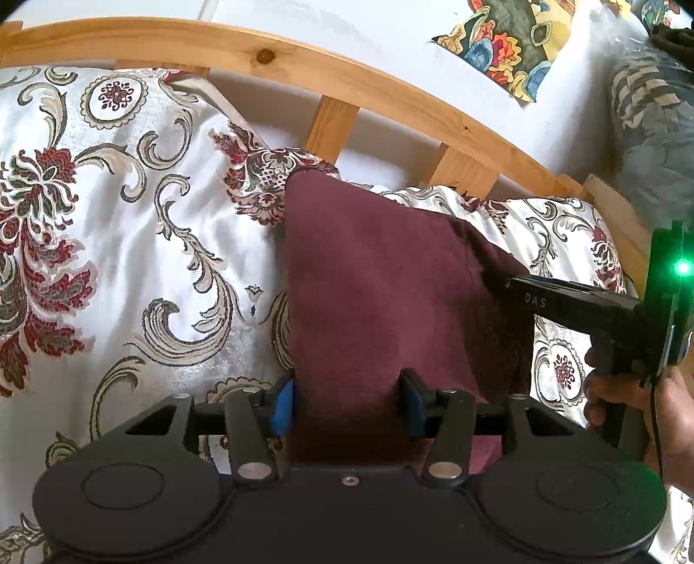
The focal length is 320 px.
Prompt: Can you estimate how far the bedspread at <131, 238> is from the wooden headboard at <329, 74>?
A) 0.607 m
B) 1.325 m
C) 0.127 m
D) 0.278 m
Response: D) 0.278 m

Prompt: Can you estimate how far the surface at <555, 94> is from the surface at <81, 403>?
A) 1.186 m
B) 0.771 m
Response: B) 0.771 m

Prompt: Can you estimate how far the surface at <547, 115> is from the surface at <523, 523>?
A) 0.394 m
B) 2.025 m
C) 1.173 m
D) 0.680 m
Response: D) 0.680 m

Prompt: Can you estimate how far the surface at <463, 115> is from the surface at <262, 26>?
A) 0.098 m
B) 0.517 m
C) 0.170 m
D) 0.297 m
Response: D) 0.297 m

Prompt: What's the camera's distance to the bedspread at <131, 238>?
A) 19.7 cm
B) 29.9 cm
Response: A) 19.7 cm

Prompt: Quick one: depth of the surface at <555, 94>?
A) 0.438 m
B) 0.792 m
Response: A) 0.438 m

